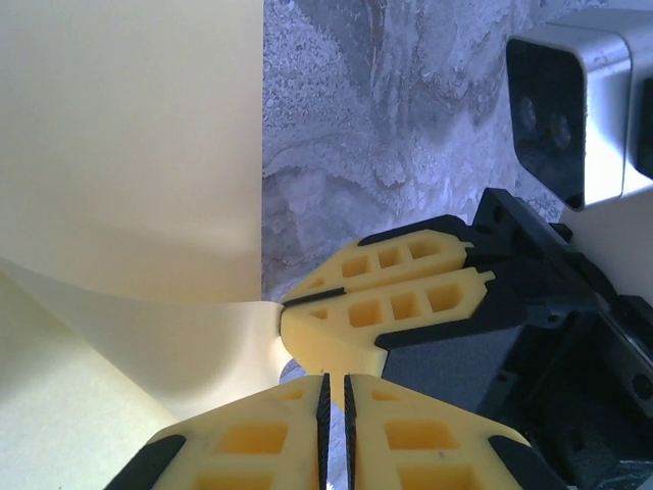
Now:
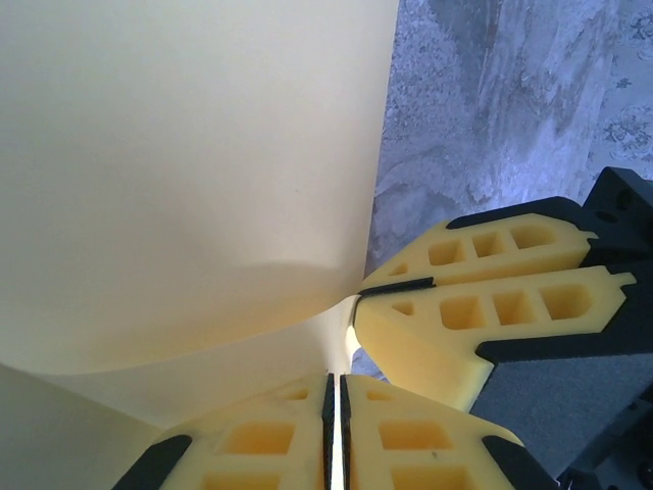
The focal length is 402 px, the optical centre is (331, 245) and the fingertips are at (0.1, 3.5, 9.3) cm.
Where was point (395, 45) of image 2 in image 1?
[266, 44]
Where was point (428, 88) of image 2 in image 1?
[311, 81]
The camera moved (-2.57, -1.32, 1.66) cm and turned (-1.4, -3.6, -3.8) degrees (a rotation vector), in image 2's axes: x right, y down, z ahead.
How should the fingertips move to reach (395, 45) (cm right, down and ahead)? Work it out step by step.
Match in image 1: (266, 44)
Lens distortion: small
With the camera's turn undone = (266, 44) rotated by (1.4, 3.6, 3.8) degrees = (305, 30)
Disparity in x = 305 - 395 = -90 px
Pixels from centre = 305 - 331 = -26 px
Depth = (focal length * move right - pixels from centre * move ahead) / disparity = (402 * (-2.57) - (-26) * 1.66) / (-90) = (-1033.14 - (-43.16)) / (-90) = -989.98 / (-90) = 11.0 cm
Right of the camera = (x - centre x) * depth / focal length = (395 - 331) * 11.0 / 402 = 1.8 cm
Down from the camera = (y - centre y) * depth / focal length = (45 - 245) * 11.0 / 402 = -5.5 cm
From the fingertips = (right, down, depth) - fingertips = (1.8, -5.5, 11.0) - (0.1, 3.5, 9.3) = (1.7, -9.0, 1.7) cm
Is that point where the fingertips would close? no
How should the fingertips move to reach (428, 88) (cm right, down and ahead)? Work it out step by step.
Match in image 1: (311, 81)
Lens distortion: small
With the camera's turn undone = (311, 81) rotated by (1.4, 3.6, 3.8) degrees = (348, 69)
Disparity in x = 348 - 428 = -80 px
Pixels from centre = 348 - 331 = 17 px
Depth = (focal length * move right - pixels from centre * move ahead) / disparity = (402 * (-2.57) - 17 * 1.66) / (-80) = (-1033.14 - 28.22) / (-80) = -1061.36 / (-80) = 13.3 cm
Right of the camera = (x - centre x) * depth / focal length = (428 - 331) * 13.3 / 402 = 3.2 cm
Down from the camera = (y - centre y) * depth / focal length = (88 - 245) * 13.3 / 402 = -5.2 cm
From the fingertips = (right, down, depth) - fingertips = (3.2, -5.2, 13.3) - (0.1, 3.5, 9.3) = (3.1, -8.7, 4.0) cm
Is that point where the fingertips would close? no
